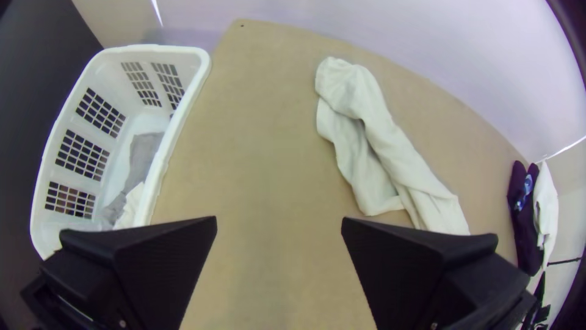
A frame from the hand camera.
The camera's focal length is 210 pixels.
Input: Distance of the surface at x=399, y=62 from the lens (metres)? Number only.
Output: 0.485
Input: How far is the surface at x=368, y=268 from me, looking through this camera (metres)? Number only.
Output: 0.079
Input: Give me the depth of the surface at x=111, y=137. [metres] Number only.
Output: 0.508
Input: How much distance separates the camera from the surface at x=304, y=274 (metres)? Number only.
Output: 0.268
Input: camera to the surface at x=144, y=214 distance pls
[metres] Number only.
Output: 0.262
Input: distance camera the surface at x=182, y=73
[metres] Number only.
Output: 0.397
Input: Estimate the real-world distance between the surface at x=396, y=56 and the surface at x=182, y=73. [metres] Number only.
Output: 0.567
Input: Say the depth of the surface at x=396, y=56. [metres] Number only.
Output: 0.472
